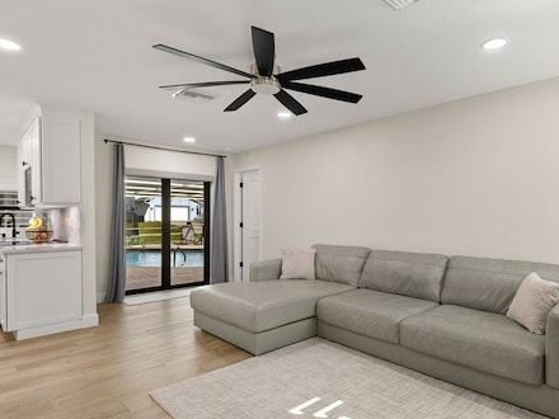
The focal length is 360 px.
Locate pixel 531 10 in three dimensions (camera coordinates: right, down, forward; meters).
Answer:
(1.52, -1.20, 2.01)

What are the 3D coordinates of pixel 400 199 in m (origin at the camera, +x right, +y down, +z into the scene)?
(1.47, -0.11, 4.14)

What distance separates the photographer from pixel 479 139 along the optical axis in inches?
134

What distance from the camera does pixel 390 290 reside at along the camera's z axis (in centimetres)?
372

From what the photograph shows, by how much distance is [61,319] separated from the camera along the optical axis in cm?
436

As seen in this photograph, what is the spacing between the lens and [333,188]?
5057 mm

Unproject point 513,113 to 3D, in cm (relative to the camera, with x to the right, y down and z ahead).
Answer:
(223, -91, 315)

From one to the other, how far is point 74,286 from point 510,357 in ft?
14.7

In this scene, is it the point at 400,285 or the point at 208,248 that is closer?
the point at 400,285

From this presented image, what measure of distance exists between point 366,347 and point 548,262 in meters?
1.80

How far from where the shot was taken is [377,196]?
442 centimetres

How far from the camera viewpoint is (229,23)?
239cm

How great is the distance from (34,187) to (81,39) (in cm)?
258

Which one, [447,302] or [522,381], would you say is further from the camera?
[447,302]

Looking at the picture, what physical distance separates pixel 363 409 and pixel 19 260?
3.82 metres

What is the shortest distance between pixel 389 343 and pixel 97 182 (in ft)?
16.1

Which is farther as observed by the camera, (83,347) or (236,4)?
(83,347)

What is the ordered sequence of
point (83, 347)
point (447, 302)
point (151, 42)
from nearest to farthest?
point (151, 42) < point (447, 302) < point (83, 347)

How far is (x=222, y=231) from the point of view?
22.6 ft

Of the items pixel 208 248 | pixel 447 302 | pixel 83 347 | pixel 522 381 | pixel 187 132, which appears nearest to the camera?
pixel 522 381

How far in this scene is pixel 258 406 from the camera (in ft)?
8.10

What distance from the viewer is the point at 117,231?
5.83 metres

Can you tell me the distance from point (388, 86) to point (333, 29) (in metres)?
1.17
